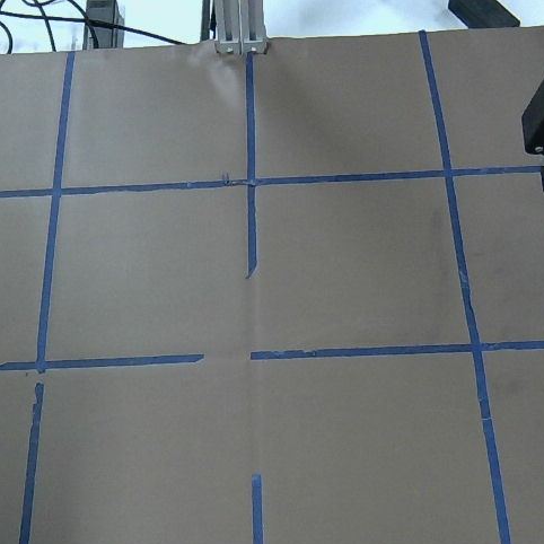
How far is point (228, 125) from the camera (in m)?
1.024
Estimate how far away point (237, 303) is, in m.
0.912
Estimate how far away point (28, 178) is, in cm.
100.5
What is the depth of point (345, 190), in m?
0.973
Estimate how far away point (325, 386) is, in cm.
86.4
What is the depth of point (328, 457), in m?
0.830
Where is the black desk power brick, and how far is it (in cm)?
(468, 1), 116.6 cm
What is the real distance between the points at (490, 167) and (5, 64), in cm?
66.6
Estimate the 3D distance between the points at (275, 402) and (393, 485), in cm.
15.3
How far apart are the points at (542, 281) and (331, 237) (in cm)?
24.7
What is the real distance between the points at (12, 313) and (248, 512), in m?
0.366
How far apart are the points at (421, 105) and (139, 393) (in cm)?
52.5
